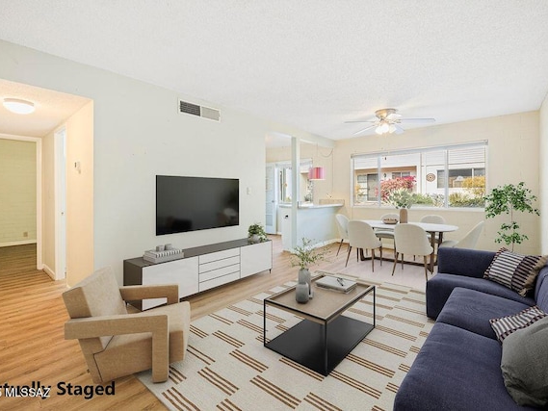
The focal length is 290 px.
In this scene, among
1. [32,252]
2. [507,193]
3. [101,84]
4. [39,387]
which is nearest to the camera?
[39,387]

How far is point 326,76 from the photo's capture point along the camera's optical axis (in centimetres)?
344

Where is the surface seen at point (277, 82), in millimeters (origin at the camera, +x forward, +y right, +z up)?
(3637, 46, 1567)

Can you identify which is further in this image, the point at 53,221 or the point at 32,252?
the point at 32,252

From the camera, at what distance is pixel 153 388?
1960 millimetres

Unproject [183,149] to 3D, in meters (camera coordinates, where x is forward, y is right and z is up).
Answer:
(4.04, -1.28, 0.79)

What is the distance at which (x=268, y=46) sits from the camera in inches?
108

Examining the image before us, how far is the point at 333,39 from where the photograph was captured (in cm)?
261

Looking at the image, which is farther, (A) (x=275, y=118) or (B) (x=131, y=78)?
(A) (x=275, y=118)

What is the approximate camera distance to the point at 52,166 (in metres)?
4.55

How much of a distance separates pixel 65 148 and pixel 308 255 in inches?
146

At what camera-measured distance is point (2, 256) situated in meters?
5.88

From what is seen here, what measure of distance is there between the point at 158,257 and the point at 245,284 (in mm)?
1400

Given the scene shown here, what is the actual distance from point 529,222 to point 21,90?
754 centimetres

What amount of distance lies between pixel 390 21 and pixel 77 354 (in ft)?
12.4

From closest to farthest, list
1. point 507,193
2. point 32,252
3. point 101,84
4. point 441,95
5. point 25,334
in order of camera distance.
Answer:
point 25,334 → point 101,84 → point 441,95 → point 507,193 → point 32,252

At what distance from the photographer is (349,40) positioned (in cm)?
263

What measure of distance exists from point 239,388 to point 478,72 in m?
4.06

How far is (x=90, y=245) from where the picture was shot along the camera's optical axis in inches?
129

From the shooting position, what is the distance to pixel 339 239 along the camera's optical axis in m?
7.62

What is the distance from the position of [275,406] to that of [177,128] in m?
3.47

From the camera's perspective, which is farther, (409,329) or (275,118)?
(275,118)

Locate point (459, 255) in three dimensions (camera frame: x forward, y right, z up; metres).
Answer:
(3.18, 2.05, -0.55)
